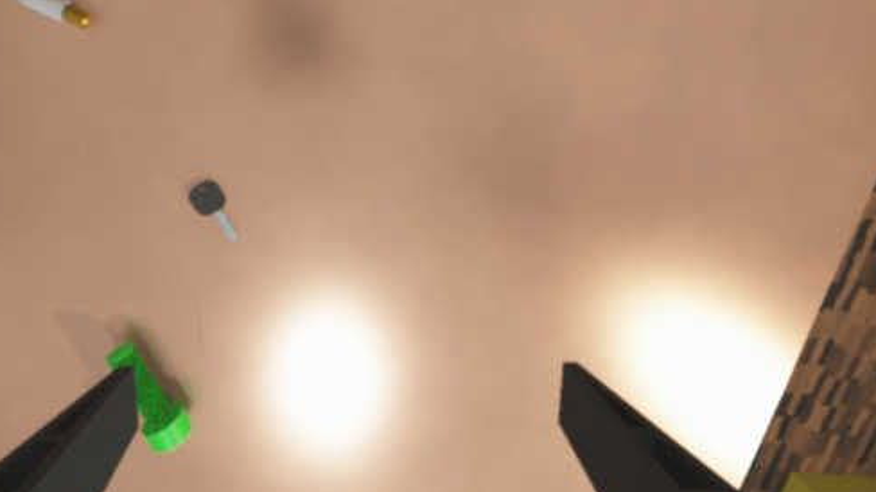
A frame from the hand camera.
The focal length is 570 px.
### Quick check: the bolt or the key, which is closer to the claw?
the key

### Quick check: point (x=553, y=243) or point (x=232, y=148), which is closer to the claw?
point (x=232, y=148)

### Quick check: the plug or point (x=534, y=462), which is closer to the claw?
the plug

